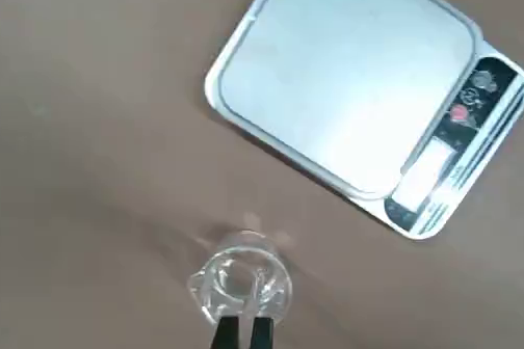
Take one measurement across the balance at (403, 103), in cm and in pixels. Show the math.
Actual span: about 20.3 cm
Opposite edges: (251, 4), (490, 160)
Apparent span = sqrt((490 - 251)^2 + (160 - 4)^2) = 285 px
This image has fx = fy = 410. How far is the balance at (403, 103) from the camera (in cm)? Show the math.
Depth = focal length * actual span / apparent span = 410 * 20.3 / 285 = 29.2 cm
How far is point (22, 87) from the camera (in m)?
0.299
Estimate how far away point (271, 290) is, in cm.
30.4
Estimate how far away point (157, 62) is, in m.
0.300
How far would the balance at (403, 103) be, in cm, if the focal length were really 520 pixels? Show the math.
Depth = focal length * actual span / apparent span = 520 * 20.3 / 285 = 37.0 cm
